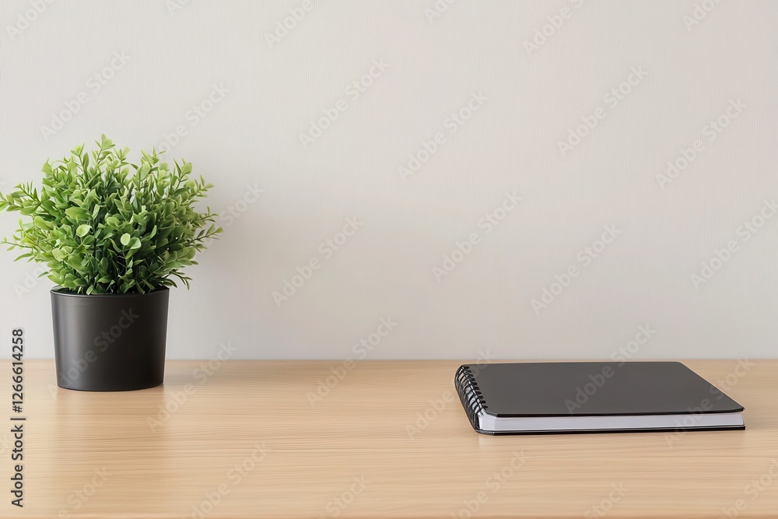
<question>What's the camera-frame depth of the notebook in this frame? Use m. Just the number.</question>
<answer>0.627</answer>
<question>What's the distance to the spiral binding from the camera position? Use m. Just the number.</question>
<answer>0.632</answer>
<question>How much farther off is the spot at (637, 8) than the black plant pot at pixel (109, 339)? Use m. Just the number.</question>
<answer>0.105</answer>
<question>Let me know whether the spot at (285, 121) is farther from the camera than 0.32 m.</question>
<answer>yes</answer>
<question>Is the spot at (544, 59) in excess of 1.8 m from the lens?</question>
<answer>no</answer>
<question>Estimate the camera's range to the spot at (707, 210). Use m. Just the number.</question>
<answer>0.786</answer>
